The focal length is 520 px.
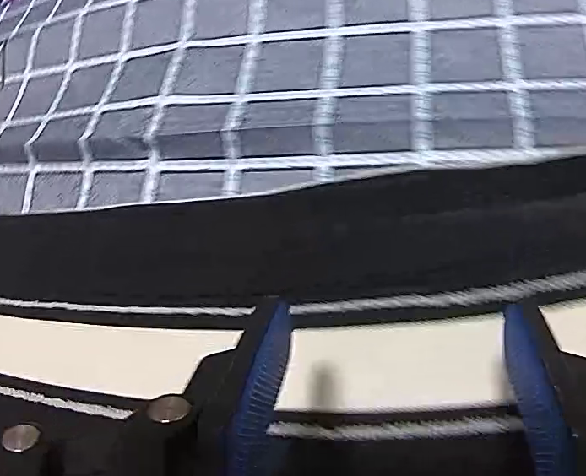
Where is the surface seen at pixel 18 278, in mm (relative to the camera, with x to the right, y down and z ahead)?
(-128, 22, 218)

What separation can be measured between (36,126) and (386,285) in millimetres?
228

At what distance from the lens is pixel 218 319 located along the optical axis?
181 mm

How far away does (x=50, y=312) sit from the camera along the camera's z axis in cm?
20.4

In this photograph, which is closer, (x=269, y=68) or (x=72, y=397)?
(x=72, y=397)

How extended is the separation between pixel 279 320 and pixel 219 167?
0.422ft

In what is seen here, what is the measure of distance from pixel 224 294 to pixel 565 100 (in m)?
0.160

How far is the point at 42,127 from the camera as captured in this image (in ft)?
0.902

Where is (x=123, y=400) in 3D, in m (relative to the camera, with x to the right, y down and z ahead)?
(-0.063, 0.059, 0.178)

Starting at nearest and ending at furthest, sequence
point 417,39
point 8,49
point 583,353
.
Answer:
point 583,353 → point 417,39 → point 8,49

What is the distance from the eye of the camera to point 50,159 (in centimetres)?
26.5

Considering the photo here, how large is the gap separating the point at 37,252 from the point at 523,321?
0.676ft

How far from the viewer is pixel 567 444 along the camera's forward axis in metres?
0.069

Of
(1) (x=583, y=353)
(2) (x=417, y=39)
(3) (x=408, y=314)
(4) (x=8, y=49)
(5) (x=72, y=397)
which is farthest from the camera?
(4) (x=8, y=49)

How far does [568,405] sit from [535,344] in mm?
19

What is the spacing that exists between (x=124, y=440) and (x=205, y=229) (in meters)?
0.128

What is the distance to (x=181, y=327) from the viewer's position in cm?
18.5

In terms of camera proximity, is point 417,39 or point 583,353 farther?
point 417,39

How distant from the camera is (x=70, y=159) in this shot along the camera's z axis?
0.260m

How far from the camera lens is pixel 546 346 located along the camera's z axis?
0.300 feet

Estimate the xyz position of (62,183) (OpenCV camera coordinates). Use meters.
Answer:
(-0.125, -0.025, 0.259)

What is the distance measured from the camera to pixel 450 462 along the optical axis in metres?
0.138

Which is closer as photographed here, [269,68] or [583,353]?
[583,353]
